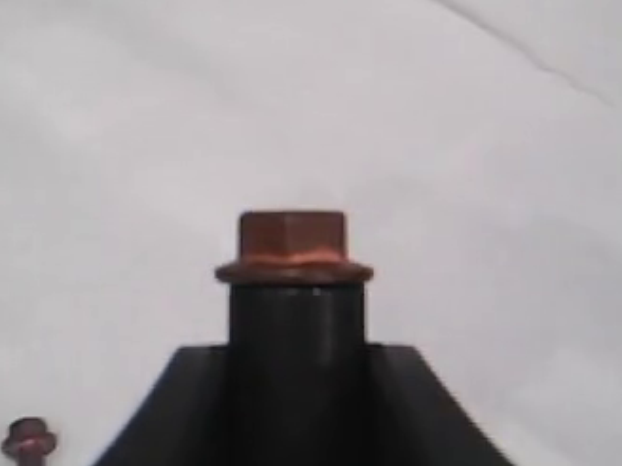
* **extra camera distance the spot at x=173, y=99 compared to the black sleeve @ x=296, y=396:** 442 millimeters
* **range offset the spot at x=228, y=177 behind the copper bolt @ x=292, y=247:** 402 millimeters
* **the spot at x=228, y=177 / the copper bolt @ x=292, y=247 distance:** 405 millimeters
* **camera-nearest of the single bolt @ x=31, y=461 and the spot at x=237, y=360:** the spot at x=237, y=360
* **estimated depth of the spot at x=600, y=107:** 715 millimeters
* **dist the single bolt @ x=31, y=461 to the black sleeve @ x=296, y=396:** 268 millimeters
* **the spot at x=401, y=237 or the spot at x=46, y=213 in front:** the spot at x=46, y=213
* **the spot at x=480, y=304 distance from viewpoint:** 509 millimeters
